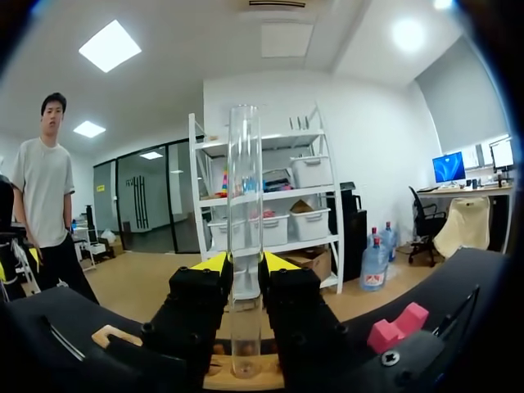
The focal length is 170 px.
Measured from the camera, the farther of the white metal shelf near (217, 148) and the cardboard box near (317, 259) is the white metal shelf.
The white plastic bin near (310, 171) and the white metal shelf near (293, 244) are 23 in apart.
